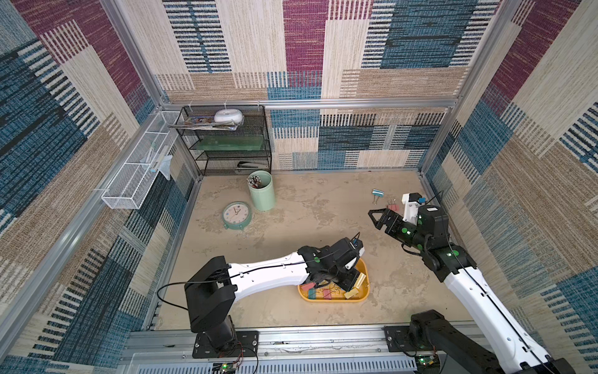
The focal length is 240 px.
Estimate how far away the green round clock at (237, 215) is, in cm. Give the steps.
Real size ≈ 12.9 cm
Edge pixels: (222, 215), (252, 215)
Apparent size = 252 - 222 = 30 px
Depth = focal length * real size / apparent size = 240 * 12.9 / 30 = 103.2 cm
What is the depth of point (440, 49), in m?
0.825
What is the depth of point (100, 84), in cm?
67.3
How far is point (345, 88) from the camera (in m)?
0.928
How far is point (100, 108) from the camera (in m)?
0.673
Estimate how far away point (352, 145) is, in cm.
116.0
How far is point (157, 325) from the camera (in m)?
0.795
